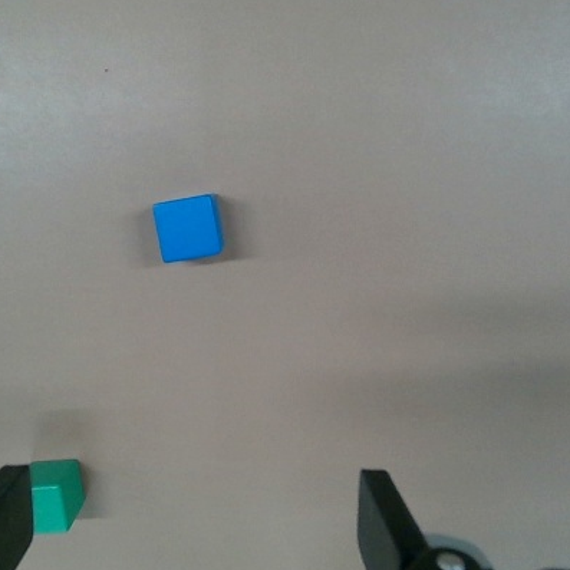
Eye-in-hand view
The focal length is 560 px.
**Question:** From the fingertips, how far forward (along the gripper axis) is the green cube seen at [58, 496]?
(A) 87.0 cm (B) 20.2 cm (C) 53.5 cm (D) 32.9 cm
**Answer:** (D) 32.9 cm

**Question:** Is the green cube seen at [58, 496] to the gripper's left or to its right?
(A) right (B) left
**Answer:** (B) left

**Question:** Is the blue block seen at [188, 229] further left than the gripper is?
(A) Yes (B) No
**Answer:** (A) Yes

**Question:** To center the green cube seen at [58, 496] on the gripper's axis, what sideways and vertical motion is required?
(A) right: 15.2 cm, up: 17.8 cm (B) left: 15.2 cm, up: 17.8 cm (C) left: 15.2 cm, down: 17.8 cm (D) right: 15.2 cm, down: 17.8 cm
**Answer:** (C) left: 15.2 cm, down: 17.8 cm

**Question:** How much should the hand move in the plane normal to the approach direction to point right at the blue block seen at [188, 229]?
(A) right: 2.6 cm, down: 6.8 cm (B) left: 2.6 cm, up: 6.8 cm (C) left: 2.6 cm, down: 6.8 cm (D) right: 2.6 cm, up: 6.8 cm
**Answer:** (B) left: 2.6 cm, up: 6.8 cm

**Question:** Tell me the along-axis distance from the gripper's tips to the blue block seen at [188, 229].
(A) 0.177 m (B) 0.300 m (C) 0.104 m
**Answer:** (B) 0.300 m

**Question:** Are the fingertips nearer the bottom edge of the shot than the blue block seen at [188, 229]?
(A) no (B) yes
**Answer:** (B) yes

